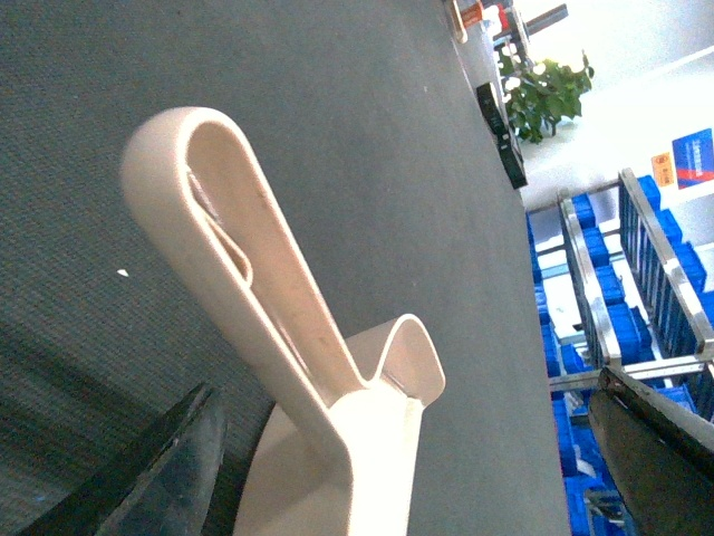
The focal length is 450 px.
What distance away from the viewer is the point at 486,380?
56.4cm

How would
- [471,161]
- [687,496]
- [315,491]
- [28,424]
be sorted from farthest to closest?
1. [471,161]
2. [315,491]
3. [28,424]
4. [687,496]

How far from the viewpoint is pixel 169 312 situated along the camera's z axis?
0.603ft

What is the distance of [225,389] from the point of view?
19.3 centimetres

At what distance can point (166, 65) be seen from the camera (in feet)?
0.727

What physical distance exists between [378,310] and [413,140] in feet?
1.000

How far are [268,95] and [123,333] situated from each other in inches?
7.72

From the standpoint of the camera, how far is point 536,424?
2.416 ft

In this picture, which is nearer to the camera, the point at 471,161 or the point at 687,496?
the point at 687,496

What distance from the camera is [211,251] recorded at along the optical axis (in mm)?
89

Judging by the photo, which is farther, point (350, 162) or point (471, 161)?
point (471, 161)

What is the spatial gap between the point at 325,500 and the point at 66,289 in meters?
0.113

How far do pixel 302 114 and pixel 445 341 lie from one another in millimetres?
265

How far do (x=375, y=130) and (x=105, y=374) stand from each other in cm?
37.3

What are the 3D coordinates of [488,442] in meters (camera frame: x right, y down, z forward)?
(0.134, 0.185, 0.501)

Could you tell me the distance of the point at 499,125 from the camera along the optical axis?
126.9cm

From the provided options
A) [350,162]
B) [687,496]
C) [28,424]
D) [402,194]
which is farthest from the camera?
[402,194]

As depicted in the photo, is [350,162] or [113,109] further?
[350,162]

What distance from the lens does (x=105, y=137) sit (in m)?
0.180

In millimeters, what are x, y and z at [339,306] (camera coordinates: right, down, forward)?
(-19, 19, 302)

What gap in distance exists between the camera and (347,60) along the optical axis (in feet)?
1.463

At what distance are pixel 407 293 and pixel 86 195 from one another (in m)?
0.289

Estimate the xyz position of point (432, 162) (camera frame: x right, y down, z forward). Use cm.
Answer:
(8.8, -16.0, 62.2)
